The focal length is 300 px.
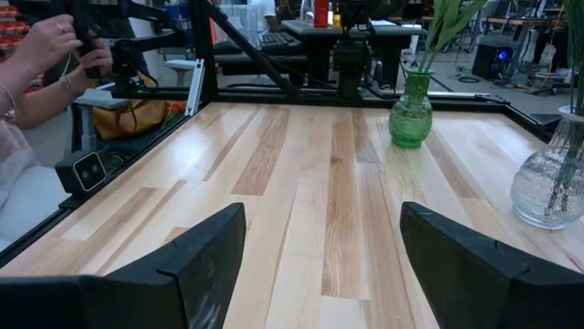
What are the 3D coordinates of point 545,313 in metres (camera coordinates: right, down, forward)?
(0.043, 0.026, 0.051)

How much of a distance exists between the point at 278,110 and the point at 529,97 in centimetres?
482.4

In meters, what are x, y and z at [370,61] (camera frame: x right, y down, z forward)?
(0.176, -0.247, 0.700)

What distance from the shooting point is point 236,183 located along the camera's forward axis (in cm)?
43.6

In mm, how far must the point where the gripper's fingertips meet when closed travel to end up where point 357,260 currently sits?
218

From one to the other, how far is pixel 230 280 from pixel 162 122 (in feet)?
5.000

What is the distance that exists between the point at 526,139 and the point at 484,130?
0.244 ft

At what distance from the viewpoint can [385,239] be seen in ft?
1.087

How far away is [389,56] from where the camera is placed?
114.0cm

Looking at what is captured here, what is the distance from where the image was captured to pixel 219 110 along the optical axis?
2.393ft

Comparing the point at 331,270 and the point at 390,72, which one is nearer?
the point at 331,270

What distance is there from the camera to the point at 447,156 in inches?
20.07

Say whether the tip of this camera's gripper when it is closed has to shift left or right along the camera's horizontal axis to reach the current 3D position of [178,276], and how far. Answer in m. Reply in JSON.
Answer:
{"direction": "left", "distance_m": 0.034}

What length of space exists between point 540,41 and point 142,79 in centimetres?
615.3

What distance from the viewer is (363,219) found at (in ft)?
1.187

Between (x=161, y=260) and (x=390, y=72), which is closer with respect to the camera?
(x=161, y=260)

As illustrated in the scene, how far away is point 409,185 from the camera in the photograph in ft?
1.413

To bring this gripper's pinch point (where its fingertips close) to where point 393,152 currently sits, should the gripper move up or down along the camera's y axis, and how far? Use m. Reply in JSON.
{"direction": "up", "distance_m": 0.043}

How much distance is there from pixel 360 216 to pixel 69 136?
1.415 meters

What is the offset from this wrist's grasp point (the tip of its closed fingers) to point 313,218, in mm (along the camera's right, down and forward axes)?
(11, 47, 254)

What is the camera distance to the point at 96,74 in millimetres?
568

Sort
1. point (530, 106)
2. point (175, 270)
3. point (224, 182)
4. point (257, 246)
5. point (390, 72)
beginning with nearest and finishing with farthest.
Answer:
point (175, 270) < point (257, 246) < point (224, 182) < point (390, 72) < point (530, 106)

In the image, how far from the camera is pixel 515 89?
4517 mm

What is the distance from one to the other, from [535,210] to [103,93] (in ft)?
4.021

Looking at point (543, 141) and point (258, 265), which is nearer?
point (258, 265)

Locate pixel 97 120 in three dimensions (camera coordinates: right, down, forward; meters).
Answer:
(-0.830, -0.190, 1.219)

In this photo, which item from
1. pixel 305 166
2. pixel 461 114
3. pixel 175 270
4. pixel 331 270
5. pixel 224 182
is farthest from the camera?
pixel 461 114
